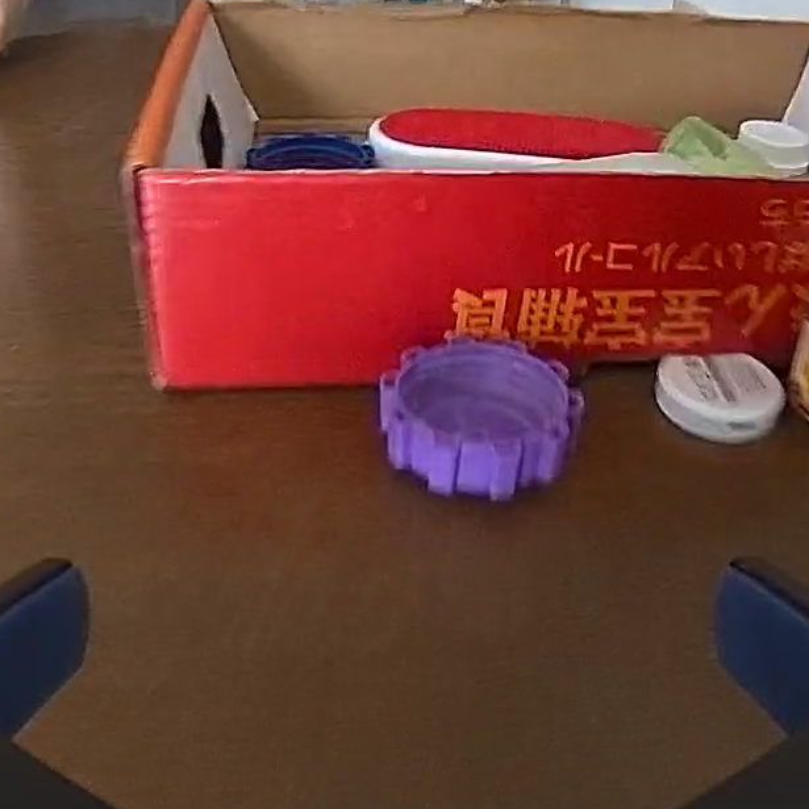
Seen from behind a backlit sign showing this photo, does the ridged cap near [480, 417] appear to the left or right of the flat lid?
=> right
To move the flat lid to the centre of the picture, should it be slid left or right?
=> left
After spinning the image half a turn, is the box near [609, 290] on the left-hand side?
=> yes
